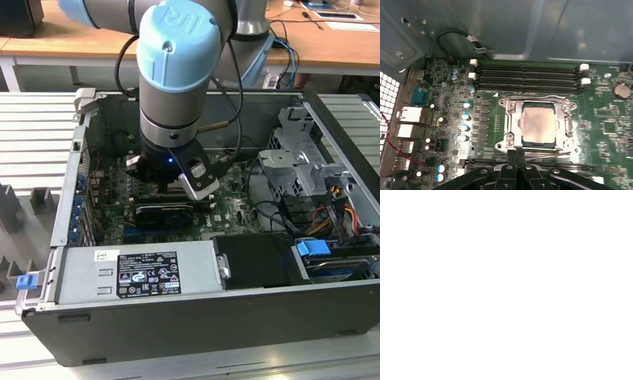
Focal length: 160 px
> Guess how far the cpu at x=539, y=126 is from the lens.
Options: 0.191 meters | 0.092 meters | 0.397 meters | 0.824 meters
0.191 meters
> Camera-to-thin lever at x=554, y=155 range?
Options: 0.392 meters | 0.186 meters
0.186 meters
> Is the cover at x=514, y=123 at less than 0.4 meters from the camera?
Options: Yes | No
Yes
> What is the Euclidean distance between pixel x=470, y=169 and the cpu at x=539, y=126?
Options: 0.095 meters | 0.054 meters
0.095 meters
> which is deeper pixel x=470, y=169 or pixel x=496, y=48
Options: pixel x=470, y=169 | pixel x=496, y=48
pixel x=496, y=48
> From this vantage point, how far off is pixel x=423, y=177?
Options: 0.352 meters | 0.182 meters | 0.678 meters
0.182 meters
